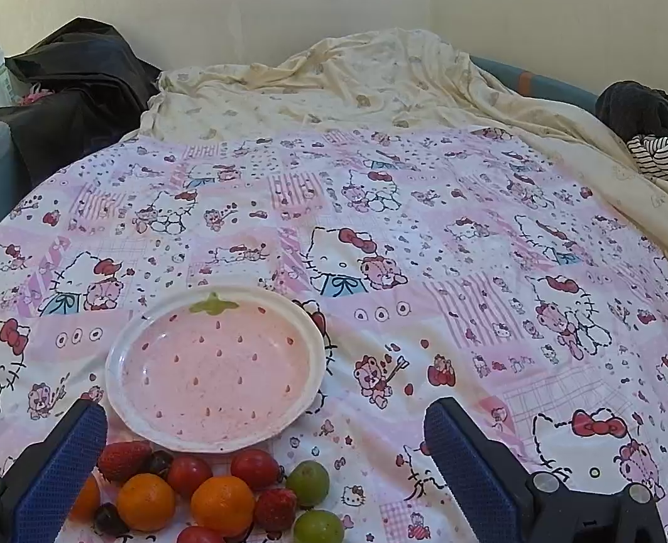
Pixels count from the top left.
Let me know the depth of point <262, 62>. 59.2 inches.
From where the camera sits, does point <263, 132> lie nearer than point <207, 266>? No.
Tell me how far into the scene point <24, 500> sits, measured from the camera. 1.9 inches.
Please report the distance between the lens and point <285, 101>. 45.8 inches.
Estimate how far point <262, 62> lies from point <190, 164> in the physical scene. 40.5 inches.
